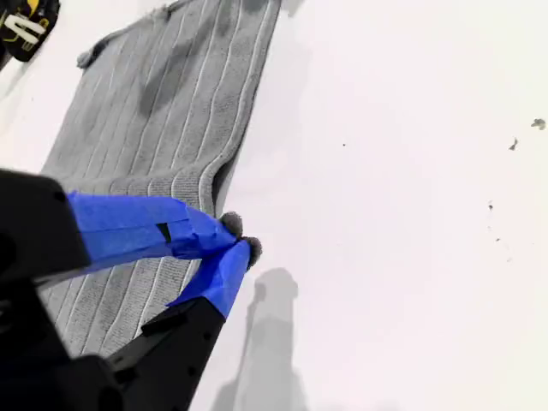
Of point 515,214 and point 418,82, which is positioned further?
point 418,82

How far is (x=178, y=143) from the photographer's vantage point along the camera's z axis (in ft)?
0.730

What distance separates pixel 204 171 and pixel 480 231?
12.5cm

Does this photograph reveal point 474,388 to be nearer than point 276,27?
Yes

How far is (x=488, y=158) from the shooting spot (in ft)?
0.399

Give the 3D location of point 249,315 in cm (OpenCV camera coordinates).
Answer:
(-1.1, 4.5, 15.9)

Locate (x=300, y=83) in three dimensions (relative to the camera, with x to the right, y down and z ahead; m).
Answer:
(0.011, -0.058, 0.184)

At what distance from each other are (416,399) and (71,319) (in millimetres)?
189

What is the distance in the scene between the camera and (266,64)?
0.670 ft

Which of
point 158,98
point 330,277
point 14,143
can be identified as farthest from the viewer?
point 14,143

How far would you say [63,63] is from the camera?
0.407 m

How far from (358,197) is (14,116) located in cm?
47.2

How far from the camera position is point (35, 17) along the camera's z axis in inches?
18.73

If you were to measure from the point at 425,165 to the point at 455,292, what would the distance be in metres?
0.043

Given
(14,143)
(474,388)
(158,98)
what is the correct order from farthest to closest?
(14,143), (158,98), (474,388)

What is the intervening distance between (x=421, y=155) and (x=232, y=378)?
0.365ft

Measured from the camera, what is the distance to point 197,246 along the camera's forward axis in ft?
0.360

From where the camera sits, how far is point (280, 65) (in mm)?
197

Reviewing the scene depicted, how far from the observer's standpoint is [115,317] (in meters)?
0.197

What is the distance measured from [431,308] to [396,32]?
111 millimetres

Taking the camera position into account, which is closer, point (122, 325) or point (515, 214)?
point (515, 214)

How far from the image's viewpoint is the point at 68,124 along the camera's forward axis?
33.7cm

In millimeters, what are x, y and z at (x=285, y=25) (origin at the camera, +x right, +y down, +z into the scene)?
(5, -95, 205)
